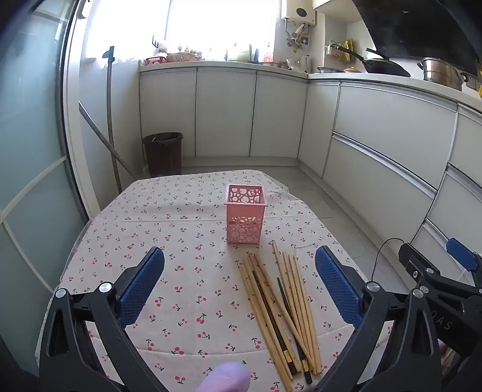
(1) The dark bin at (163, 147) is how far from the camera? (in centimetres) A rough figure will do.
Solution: approx. 96 centimetres
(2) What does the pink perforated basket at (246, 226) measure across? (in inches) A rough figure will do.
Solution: approx. 3 inches
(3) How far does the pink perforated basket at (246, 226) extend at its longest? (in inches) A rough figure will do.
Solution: approx. 5 inches
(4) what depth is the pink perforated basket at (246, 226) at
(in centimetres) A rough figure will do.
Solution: approx. 35 centimetres
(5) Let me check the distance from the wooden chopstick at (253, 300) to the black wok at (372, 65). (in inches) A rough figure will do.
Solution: approx. 50 inches
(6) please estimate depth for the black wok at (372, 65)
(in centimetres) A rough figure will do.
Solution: approx. 68 centimetres
